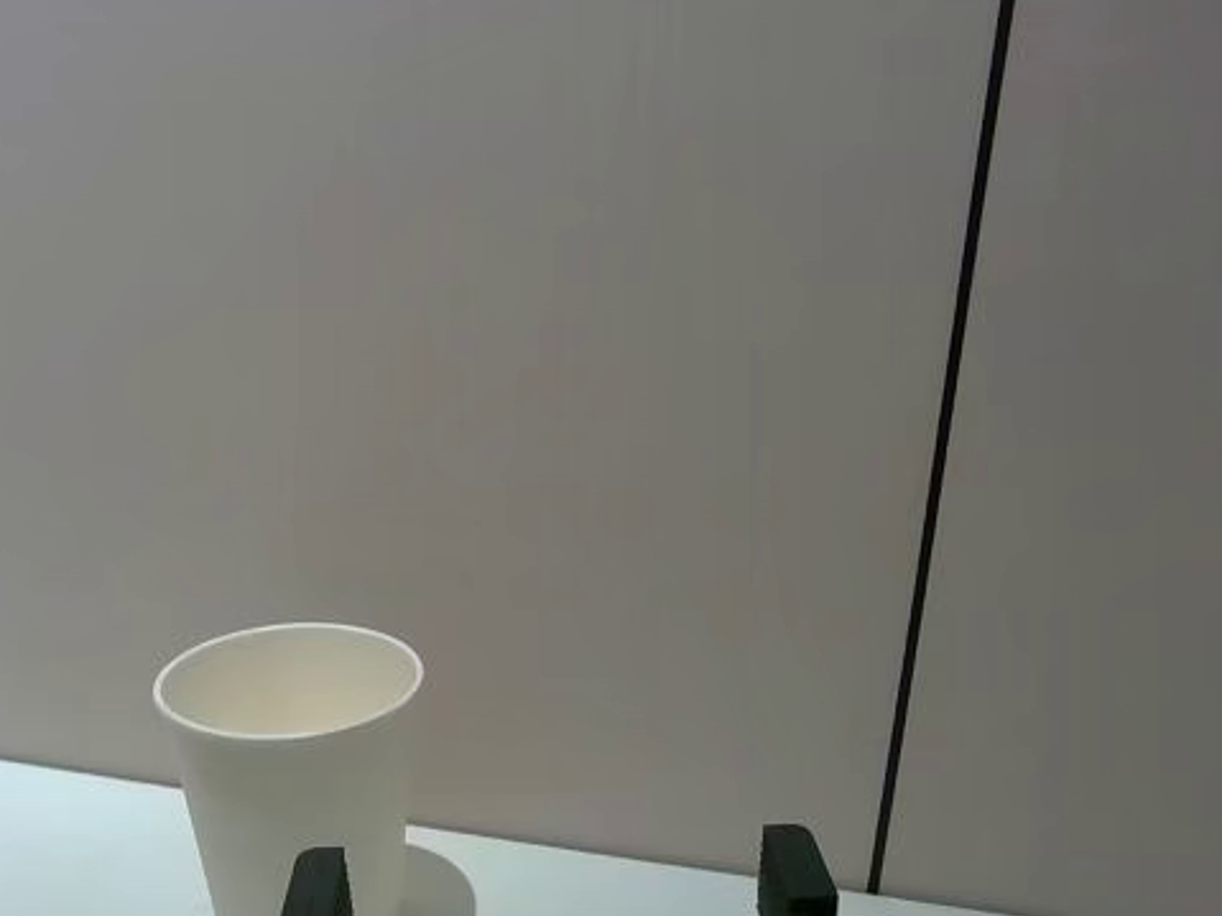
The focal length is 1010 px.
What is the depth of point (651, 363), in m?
0.367
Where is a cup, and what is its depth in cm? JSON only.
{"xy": [292, 787], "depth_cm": 31.7}
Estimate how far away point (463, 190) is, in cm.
36.3
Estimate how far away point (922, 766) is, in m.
0.391
